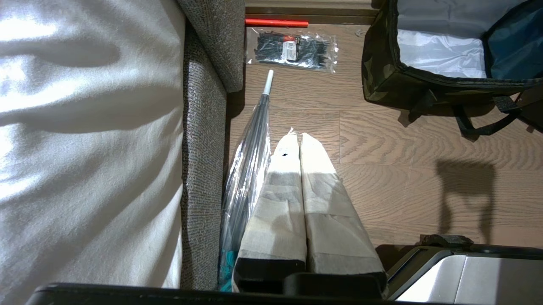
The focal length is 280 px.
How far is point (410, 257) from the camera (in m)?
0.430
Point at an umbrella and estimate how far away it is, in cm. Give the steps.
Position in the image: (250, 153)
Edge pixels: (218, 281), (270, 90)
Span in pixels = √((270 − 218)² + (281 − 90)²) = 198 px
Real span ≈ 44.7 cm
Depth = focal length × real span ÷ span in pixels = 280 × 44.7 ÷ 198 = 63.2 cm
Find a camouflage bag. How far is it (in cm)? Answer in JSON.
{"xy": [382, 72], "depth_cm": 57.8}
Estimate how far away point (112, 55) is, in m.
0.191
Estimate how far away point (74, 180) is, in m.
0.157
